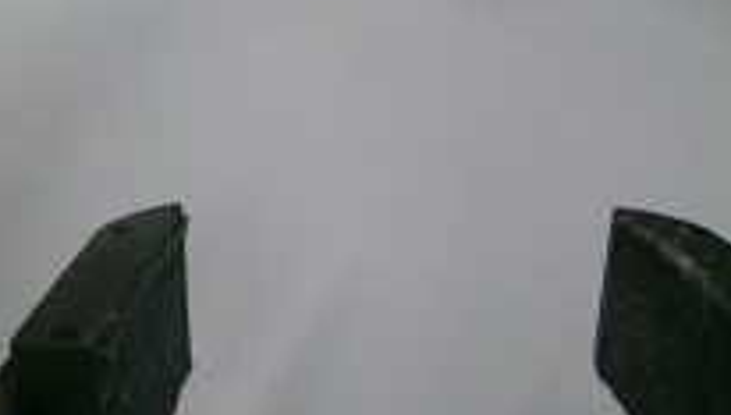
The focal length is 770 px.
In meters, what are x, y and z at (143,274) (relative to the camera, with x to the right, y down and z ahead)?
(-0.025, 0.008, 0.085)

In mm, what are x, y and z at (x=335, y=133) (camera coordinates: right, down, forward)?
(-9, -21, 216)

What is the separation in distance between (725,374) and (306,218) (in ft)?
0.437

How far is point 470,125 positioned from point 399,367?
7.8 centimetres

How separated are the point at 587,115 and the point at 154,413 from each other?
7.44 inches

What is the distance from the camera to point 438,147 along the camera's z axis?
22.3 cm

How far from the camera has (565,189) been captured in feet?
0.748

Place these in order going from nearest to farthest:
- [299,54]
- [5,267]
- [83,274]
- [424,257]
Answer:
[83,274]
[5,267]
[424,257]
[299,54]

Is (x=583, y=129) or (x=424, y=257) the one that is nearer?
(x=424, y=257)

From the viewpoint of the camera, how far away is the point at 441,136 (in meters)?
0.225

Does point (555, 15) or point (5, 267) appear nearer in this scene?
point (5, 267)

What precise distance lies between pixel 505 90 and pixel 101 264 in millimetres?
174

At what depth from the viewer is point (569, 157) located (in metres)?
0.234

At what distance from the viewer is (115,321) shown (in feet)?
0.246

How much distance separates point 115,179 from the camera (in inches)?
7.60

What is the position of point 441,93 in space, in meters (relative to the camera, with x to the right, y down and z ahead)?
(0.022, -0.033, 0.233)

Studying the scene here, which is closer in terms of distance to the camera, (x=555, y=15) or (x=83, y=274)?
(x=83, y=274)

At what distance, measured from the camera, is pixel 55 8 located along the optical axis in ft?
0.697

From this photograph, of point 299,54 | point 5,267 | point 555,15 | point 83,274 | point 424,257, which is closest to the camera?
point 83,274

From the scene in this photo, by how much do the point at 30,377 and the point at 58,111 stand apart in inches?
5.63

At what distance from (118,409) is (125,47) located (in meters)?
0.158

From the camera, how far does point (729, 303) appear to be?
0.262 ft

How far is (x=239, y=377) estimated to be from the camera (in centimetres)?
17.7
